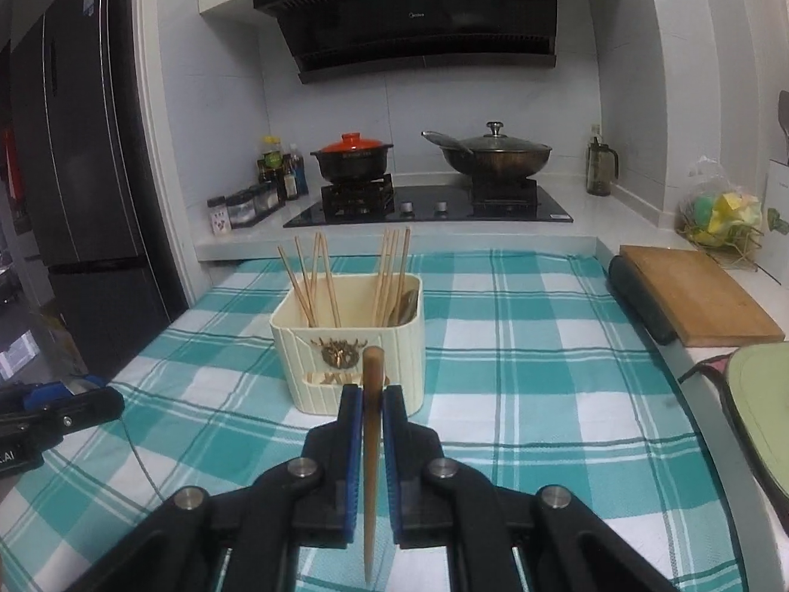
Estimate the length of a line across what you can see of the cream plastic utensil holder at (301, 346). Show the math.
True span ≈ 15.7 cm
Edge pixels: (276, 345), (424, 344)
Span in the image = √((424 - 276)² + (345 - 344)²) = 148 px
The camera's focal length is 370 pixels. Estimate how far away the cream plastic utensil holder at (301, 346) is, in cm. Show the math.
Depth = focal length · true span / span in the image = 370 · 15.7 / 148 = 39.2 cm
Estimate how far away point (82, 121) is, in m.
0.782
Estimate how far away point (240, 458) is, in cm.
36.8
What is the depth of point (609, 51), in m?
0.790
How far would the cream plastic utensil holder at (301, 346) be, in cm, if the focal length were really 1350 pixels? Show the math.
Depth = focal length · true span / span in the image = 1350 · 15.7 / 148 = 143.2 cm
